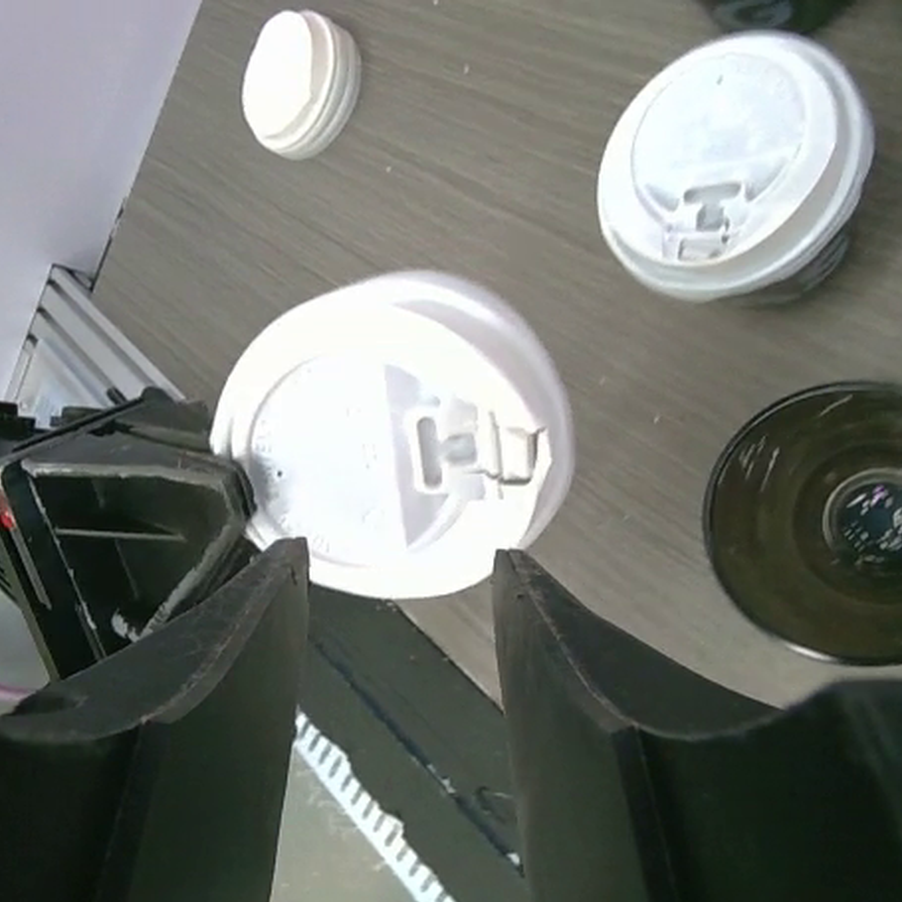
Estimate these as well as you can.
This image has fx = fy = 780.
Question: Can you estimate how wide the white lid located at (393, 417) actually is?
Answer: 8.3 centimetres.

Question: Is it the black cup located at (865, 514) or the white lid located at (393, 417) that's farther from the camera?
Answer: The black cup.

